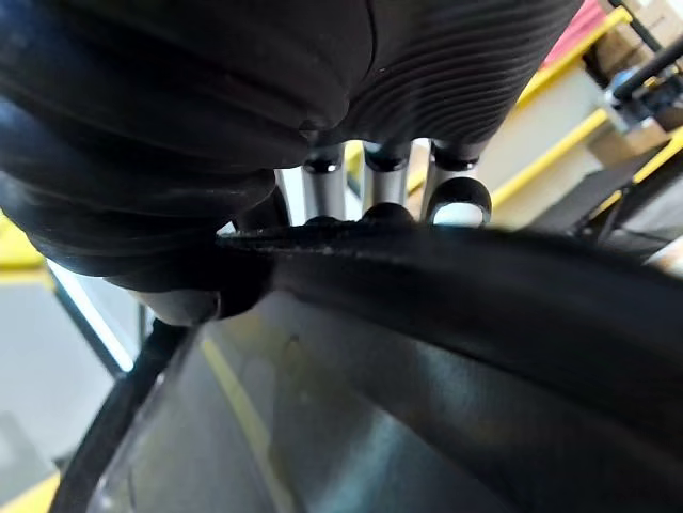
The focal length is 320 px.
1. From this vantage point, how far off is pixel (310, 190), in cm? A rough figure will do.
roughly 13 cm
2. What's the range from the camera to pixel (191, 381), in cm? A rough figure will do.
roughly 9 cm
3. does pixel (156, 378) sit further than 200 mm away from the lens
no
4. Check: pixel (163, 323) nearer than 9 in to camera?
yes
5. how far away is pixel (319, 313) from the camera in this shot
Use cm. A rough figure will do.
roughly 7 cm
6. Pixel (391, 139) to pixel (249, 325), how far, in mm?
roughly 62 mm
